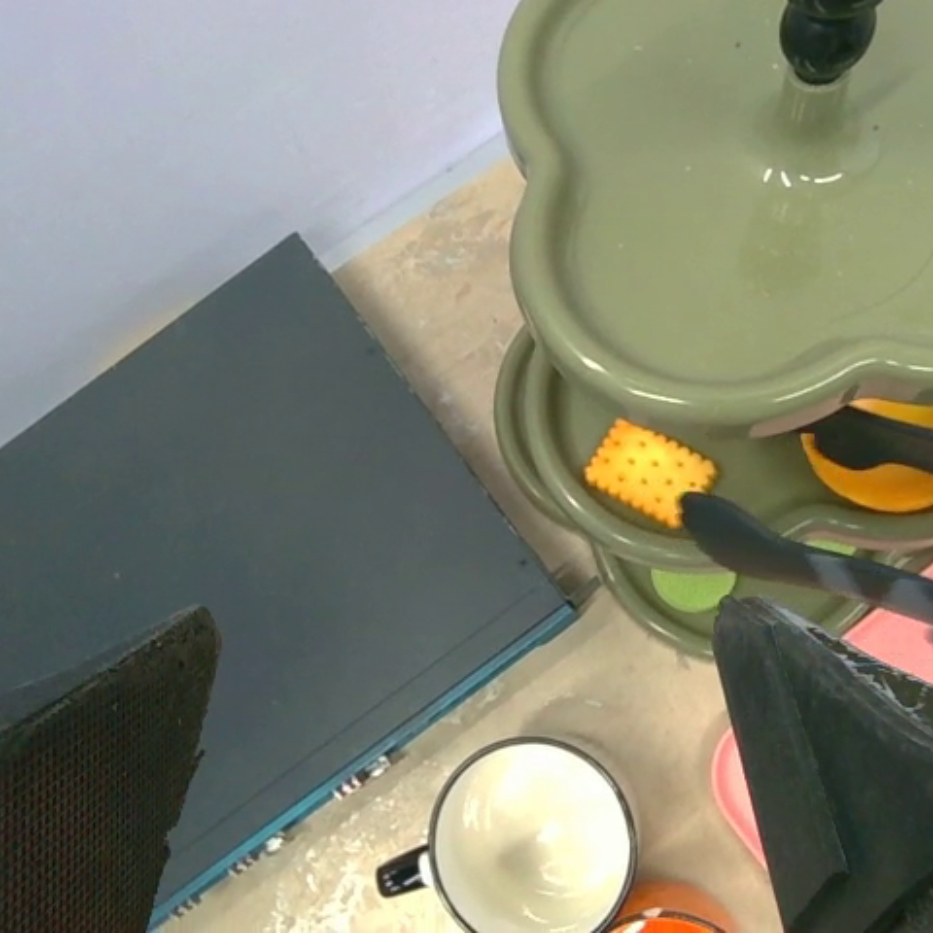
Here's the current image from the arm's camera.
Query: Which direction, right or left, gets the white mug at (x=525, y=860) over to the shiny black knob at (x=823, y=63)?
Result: right
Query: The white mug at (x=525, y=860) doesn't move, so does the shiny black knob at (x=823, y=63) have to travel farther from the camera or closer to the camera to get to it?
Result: farther
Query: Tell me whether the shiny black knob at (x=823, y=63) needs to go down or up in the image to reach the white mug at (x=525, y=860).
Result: down
